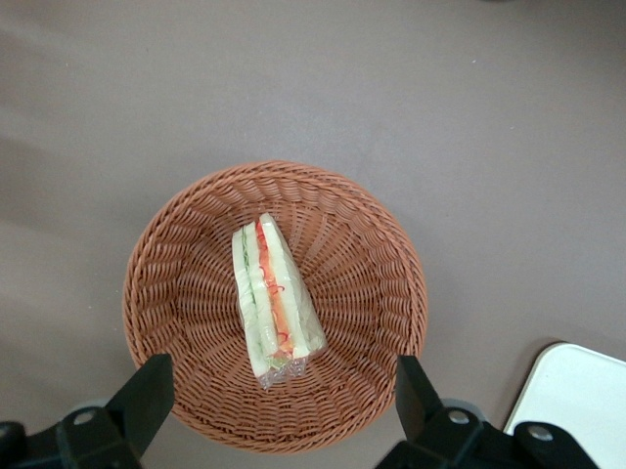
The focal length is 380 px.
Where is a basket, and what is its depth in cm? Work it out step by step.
Position in the image: (177, 254)
Edge pixels: (184, 189), (368, 423)
Size in pixels = sqrt((368 - 184)^2 + (423 - 189)^2) = 298 px
True size: about 28.8 cm
Depth = focal length * true size / size in pixels = 380 * 28.8 / 298 = 36.7 cm
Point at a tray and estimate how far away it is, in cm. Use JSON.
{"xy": [577, 401], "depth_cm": 43.5}
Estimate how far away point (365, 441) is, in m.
0.440
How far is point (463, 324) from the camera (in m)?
0.422
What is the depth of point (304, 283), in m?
0.362
